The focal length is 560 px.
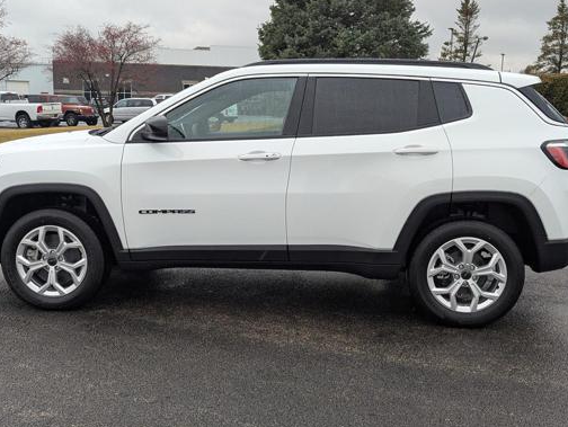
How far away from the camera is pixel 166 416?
2.91 meters

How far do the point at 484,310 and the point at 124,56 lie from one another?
30072mm

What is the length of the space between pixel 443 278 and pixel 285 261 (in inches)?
45.6

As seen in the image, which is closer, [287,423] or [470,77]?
[287,423]

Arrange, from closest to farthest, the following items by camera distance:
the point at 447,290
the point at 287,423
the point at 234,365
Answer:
1. the point at 287,423
2. the point at 234,365
3. the point at 447,290

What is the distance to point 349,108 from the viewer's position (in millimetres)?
4087

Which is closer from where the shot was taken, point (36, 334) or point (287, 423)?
point (287, 423)

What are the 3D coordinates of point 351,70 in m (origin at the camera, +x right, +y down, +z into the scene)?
(0.49, -1.06, 4.18)

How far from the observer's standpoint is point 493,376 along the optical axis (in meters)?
3.47

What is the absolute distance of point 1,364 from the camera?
343 cm

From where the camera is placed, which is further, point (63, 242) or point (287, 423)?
point (63, 242)

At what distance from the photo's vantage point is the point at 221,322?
4.21 meters

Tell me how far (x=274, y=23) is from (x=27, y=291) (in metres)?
18.3

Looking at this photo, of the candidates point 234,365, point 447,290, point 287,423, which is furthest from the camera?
point 447,290

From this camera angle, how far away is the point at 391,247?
160 inches

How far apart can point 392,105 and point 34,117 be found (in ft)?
101

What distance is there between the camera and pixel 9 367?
3.39 m

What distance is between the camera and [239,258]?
4131 millimetres

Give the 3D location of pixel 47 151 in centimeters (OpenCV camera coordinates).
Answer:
(-176, -46, 414)

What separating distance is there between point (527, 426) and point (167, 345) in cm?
220

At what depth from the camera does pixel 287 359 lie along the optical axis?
142 inches

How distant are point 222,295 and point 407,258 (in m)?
1.60

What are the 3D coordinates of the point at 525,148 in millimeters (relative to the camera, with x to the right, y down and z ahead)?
(1662, -451, 3941)
